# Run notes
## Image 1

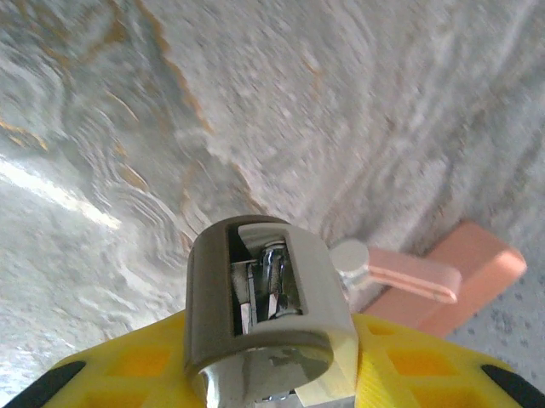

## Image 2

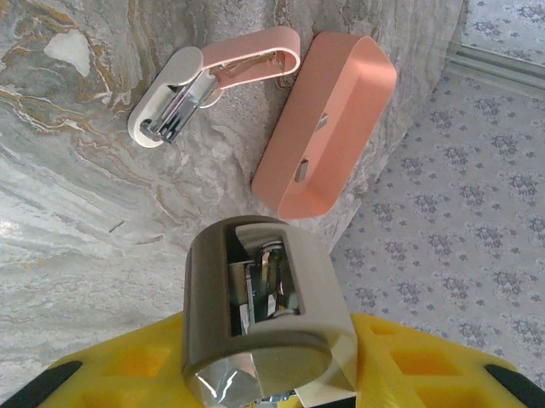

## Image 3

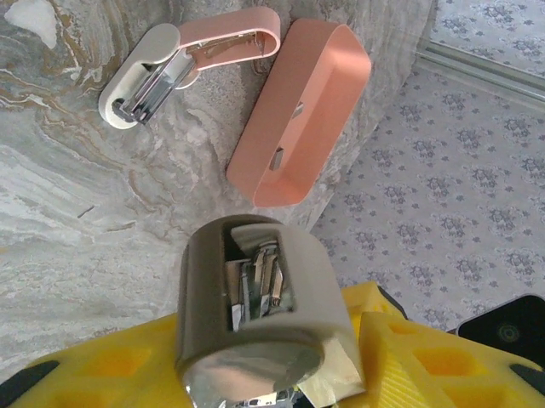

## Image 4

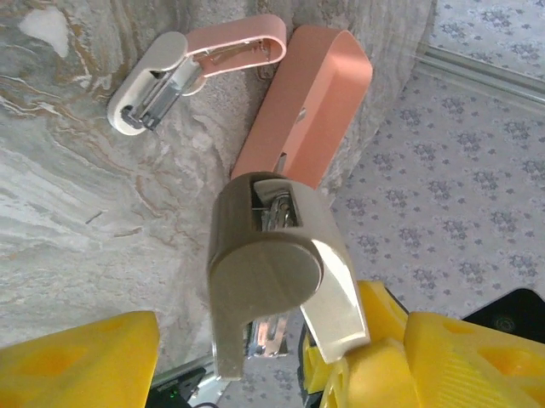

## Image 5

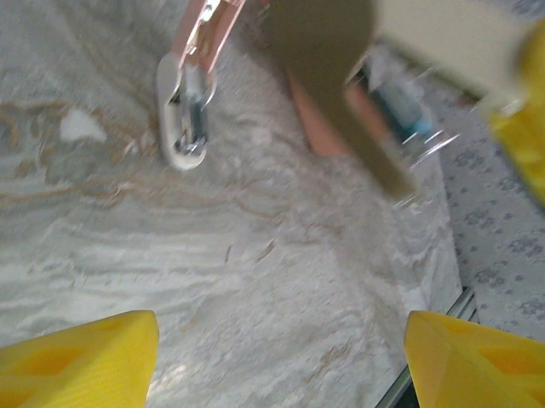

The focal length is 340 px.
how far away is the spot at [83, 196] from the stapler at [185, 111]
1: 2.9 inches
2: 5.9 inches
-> 1
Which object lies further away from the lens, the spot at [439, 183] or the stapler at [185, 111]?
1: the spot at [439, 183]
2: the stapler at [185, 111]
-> 1
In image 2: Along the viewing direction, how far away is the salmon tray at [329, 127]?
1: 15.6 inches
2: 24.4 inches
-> 1
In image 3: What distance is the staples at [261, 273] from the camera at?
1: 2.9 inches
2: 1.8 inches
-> 1
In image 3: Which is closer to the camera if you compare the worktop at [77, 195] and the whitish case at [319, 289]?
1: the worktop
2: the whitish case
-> 2
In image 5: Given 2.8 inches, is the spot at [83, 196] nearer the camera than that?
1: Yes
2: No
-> 2
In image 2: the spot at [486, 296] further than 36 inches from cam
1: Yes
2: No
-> 2
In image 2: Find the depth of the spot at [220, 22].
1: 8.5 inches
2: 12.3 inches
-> 1
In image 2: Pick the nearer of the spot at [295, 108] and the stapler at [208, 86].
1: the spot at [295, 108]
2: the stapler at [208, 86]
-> 2
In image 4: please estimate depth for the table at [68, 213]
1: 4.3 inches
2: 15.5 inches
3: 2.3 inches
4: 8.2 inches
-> 4
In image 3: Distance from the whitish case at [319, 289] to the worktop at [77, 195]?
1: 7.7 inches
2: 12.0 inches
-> 1
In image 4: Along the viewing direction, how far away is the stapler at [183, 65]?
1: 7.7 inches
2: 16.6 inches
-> 1
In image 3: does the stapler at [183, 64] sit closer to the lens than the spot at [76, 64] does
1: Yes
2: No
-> 2
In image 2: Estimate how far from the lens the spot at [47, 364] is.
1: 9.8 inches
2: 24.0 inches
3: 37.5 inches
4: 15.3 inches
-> 1
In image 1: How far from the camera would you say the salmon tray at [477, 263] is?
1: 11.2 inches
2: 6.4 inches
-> 1
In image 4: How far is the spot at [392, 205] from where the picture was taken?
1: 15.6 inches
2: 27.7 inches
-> 2
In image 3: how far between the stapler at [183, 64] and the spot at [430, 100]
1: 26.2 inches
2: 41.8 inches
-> 1
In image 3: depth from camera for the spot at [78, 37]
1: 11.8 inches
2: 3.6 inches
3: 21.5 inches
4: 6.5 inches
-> 4
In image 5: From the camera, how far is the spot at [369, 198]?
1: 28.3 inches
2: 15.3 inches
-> 2
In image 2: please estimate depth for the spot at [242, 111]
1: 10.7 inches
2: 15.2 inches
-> 1
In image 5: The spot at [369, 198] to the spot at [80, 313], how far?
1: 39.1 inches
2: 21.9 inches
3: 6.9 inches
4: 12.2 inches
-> 4
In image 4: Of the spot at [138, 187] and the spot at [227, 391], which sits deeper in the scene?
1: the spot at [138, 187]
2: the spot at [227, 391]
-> 2
